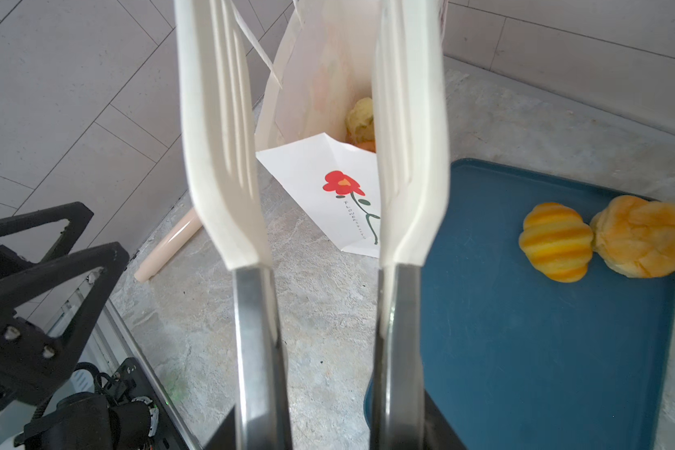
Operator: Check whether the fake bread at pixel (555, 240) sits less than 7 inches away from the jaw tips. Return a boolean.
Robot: False
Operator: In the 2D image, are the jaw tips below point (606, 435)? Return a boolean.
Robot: False
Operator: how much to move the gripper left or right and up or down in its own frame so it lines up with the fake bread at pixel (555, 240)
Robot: 10.3 inches to the right; 2.6 inches down
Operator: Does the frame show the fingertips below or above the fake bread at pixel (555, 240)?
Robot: Below
